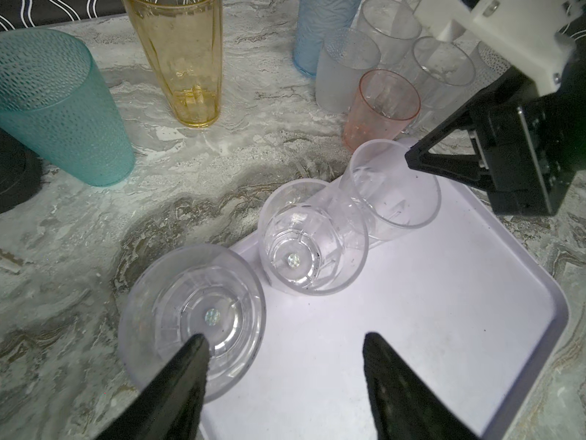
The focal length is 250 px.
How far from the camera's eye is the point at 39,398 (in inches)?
7.57

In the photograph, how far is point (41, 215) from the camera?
236 mm

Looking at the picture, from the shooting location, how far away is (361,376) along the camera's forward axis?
237 millimetres

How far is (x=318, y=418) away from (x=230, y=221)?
18.8cm

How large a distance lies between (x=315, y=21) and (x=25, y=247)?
15.35 inches

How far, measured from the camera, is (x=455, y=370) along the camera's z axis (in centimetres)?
25.4

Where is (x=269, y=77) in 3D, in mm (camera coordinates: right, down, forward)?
(-36, -199, 356)

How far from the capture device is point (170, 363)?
0.257 feet

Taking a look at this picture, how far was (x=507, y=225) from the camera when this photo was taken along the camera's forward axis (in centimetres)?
33.4

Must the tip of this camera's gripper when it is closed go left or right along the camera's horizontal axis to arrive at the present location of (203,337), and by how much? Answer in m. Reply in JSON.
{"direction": "left", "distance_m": 0.031}

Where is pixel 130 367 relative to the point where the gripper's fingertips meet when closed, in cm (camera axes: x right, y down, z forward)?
(-8.6, 2.9, 3.8)

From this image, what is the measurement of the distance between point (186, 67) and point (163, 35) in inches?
1.23

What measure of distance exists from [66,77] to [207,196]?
151 mm

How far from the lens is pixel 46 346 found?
20.3 cm

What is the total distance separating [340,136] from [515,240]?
24.6cm

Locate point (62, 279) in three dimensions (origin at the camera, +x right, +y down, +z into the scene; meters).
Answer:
(-0.210, 0.050, 0.221)

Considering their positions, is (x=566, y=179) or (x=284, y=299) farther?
(x=284, y=299)

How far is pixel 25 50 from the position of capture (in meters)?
0.179

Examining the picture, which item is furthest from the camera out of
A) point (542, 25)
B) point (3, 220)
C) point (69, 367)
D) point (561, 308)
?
point (561, 308)

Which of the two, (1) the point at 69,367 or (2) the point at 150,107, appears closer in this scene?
(1) the point at 69,367

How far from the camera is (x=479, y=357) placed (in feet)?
0.861

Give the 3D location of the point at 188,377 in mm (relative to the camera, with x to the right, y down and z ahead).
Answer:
(-32, 45, 77)

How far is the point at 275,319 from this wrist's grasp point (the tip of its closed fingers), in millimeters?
150

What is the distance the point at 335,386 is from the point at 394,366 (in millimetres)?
178

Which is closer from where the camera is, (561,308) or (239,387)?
(239,387)

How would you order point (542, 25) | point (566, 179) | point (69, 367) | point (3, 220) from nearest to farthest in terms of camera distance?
point (542, 25) < point (566, 179) < point (69, 367) < point (3, 220)

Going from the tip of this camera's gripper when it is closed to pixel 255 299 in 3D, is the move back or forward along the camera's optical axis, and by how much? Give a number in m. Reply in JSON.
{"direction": "forward", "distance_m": 0.064}
